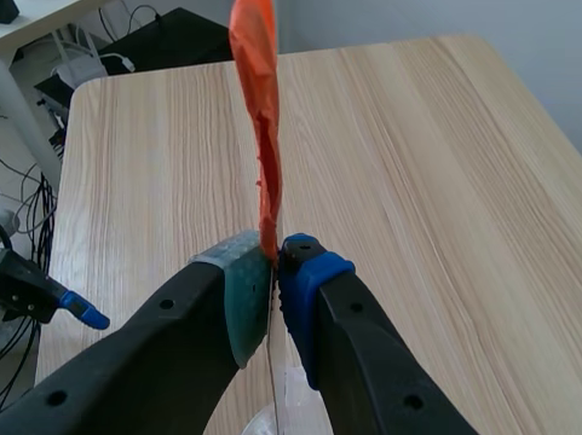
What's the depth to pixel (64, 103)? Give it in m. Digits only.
1.081
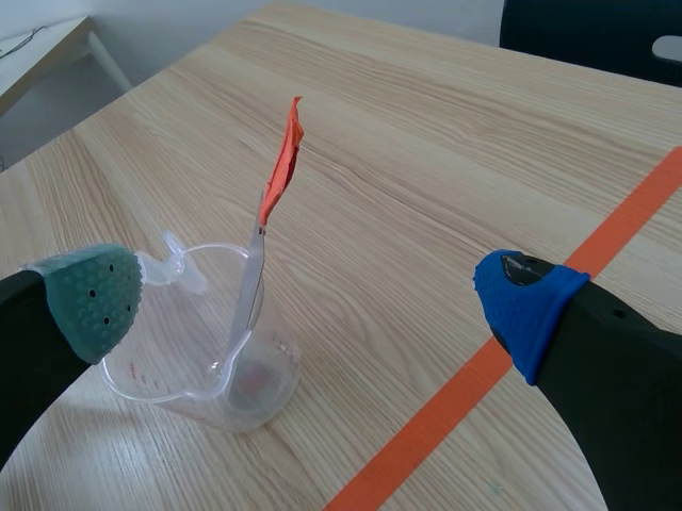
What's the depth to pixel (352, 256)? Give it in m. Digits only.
0.327
